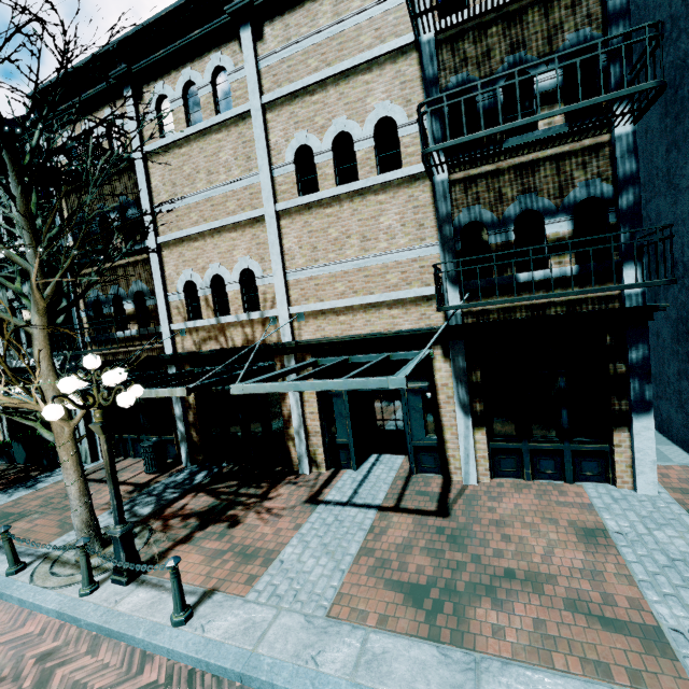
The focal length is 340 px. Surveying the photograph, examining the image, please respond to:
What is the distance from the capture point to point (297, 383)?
5.35 m

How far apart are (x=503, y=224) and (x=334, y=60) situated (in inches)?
203

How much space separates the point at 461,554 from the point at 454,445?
252cm

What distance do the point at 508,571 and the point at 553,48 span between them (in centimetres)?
864

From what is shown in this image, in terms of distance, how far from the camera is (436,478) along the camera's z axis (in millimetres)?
7754

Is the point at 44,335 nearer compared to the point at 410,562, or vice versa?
the point at 410,562

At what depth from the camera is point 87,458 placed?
11.6m

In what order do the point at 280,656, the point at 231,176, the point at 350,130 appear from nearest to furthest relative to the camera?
1. the point at 280,656
2. the point at 350,130
3. the point at 231,176

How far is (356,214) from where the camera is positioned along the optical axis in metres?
7.73

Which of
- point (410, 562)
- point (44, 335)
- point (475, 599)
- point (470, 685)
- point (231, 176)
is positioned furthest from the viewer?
point (231, 176)

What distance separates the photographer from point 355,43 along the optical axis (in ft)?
24.0

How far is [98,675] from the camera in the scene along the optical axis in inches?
164

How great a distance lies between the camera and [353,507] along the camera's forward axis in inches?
273

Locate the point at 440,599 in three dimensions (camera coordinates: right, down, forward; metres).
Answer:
(1.27, 3.35, 4.54)

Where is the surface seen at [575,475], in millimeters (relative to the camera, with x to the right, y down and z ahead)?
(4614, 2613, 6883)

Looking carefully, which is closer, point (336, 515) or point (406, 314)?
point (336, 515)

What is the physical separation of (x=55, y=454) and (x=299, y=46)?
14063mm

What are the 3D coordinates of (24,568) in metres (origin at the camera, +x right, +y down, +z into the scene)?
(-5.76, 4.04, 6.20)

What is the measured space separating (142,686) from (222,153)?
399 inches

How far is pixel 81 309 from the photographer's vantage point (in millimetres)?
11531

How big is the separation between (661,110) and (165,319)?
1327 cm

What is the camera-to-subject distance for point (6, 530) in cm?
609

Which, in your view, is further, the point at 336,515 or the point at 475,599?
the point at 336,515
